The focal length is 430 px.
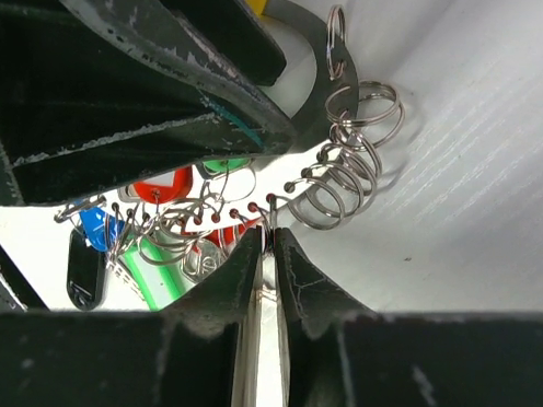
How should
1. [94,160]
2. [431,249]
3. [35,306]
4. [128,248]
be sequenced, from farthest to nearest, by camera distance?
[35,306], [128,248], [431,249], [94,160]

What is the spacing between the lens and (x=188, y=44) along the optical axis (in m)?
0.09

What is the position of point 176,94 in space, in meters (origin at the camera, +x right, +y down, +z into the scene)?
(-0.023, -0.026, 0.101)

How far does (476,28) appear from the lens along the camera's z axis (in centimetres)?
12.1

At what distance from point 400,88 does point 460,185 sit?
3.6cm

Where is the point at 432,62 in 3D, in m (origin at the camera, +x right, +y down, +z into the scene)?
(0.049, -0.043, 0.128)

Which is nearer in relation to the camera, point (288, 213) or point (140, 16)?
point (140, 16)

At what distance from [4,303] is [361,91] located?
246mm

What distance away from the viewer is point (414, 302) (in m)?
0.15

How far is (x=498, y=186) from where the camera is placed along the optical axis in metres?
0.13

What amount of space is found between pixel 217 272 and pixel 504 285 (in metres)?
0.09

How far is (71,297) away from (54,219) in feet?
0.14

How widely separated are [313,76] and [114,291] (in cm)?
14.5

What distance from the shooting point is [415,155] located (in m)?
0.14

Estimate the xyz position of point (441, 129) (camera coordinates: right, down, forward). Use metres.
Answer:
(0.053, -0.023, 0.131)

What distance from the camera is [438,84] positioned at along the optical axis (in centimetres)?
12.9

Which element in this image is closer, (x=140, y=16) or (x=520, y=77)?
(x=140, y=16)

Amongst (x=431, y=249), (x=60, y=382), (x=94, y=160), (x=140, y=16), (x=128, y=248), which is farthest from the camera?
(x=128, y=248)

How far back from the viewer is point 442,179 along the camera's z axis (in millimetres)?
134

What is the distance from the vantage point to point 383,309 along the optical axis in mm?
152

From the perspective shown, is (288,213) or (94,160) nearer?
(94,160)

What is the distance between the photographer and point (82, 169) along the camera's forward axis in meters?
0.11

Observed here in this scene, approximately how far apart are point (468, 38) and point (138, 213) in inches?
5.44
